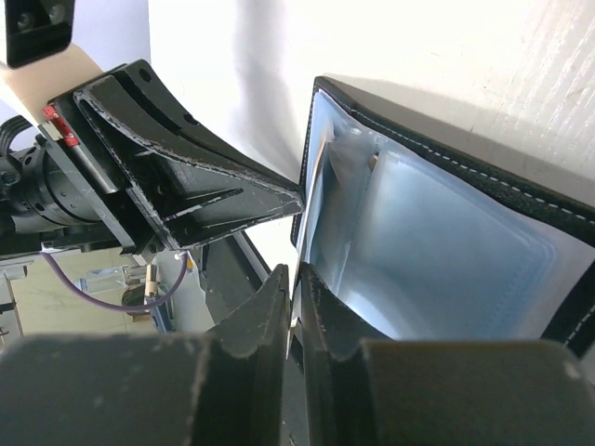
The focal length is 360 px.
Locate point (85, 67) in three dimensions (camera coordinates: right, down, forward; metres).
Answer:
(-0.113, -0.085, 0.190)

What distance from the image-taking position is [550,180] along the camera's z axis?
0.324 feet

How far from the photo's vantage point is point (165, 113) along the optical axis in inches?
7.49

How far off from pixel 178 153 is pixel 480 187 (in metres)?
0.14

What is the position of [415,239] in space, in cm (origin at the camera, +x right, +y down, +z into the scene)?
(4.2, 0.4, 12.9)

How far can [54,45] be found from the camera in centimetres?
17.8

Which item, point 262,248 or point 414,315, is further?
point 262,248

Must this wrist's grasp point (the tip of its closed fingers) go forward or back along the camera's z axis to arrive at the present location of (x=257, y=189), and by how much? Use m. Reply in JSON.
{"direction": "forward", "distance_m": 0.048}

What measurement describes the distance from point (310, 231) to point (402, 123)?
0.08 metres

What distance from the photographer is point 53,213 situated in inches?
8.68

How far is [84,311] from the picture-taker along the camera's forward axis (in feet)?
9.16

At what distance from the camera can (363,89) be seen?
159mm

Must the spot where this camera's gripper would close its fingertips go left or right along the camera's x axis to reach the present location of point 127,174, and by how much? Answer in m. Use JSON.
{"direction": "left", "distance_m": 0.086}

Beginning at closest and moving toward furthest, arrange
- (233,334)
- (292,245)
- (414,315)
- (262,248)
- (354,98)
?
(233,334) < (414,315) < (354,98) < (292,245) < (262,248)

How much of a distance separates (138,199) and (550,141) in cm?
18.3

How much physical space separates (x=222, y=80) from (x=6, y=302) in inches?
28.14

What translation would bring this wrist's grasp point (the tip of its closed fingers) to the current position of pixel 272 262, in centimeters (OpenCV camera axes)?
(-1.8, 0.9, 12.5)

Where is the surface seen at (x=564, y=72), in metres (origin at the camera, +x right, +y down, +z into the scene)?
(0.069, -0.040, 0.093)

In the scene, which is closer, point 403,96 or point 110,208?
point 403,96

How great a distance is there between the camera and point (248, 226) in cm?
21.0

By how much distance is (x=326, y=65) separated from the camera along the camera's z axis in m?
0.18

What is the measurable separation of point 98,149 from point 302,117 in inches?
4.24

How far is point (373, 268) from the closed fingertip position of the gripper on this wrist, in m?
0.03

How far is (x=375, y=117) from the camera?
0.468ft

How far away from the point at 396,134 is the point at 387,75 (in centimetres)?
3.2

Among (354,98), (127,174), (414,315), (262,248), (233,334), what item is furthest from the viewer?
(262,248)

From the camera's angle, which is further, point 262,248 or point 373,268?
point 262,248
